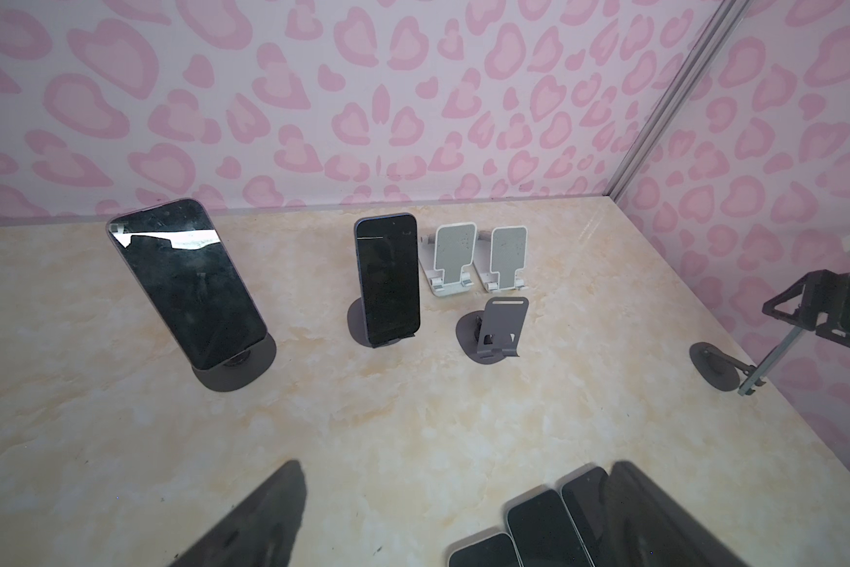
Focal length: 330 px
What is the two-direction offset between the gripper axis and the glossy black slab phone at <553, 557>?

Go 0.104 meters right and 0.292 meters down.

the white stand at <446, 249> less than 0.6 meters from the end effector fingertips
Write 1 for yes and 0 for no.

1

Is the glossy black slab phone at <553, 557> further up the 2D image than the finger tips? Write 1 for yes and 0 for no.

0.

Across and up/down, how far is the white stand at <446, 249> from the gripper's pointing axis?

It's 0.007 meters left and 0.073 meters down in the gripper's frame.

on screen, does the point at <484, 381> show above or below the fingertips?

The point at <484, 381> appears above the fingertips in the picture.

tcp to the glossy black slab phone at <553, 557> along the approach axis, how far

About 0.125 meters, forward only.

